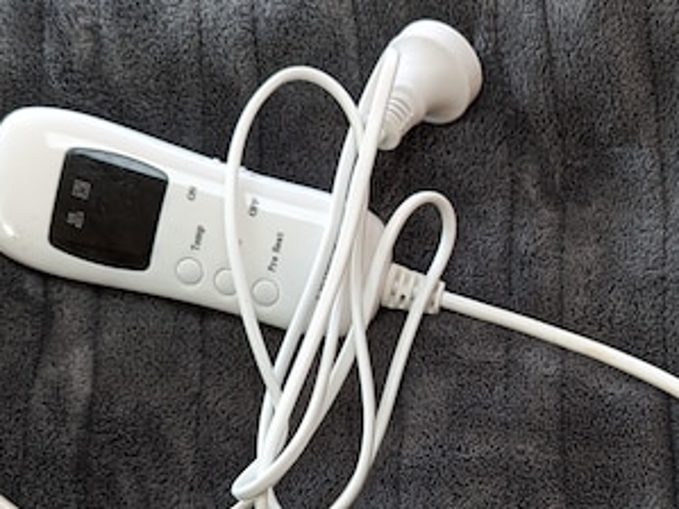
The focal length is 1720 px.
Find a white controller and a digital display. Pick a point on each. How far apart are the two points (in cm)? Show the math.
White controller: pixel (144, 217), depth ≈ 59.8 cm
Digital display: pixel (107, 210), depth ≈ 59.8 cm
Offset across the image ≈ 1.3 cm
Depth offset = 59.8 − 59.8 = 0.0 cm
Distance = √(offset across the image² + depth offset²) = √(1.3² + 0.0²) = 1.3 cm
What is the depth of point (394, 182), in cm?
61.8
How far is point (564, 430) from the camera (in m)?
0.597
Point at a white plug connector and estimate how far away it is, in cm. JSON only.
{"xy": [430, 80], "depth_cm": 59.0}
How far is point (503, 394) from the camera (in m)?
0.598
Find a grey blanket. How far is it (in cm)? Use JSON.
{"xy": [512, 485], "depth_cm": 59.1}
